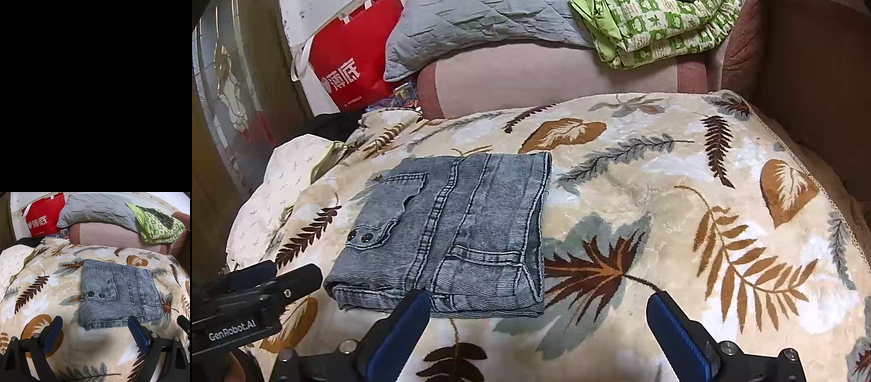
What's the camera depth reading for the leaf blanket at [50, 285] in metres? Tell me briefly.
Depth: 0.281 meters.
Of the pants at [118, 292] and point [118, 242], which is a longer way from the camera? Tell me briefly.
Farther: point [118, 242]
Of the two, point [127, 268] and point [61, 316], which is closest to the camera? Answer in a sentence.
Point [61, 316] is the nearer one.
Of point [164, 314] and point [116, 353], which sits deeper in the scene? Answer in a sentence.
It would be point [164, 314].
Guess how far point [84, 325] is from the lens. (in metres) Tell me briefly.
Estimated at 0.168 meters.
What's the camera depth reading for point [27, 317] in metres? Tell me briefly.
Depth: 0.188 meters.
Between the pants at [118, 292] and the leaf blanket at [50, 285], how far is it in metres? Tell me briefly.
About 0.219 meters.
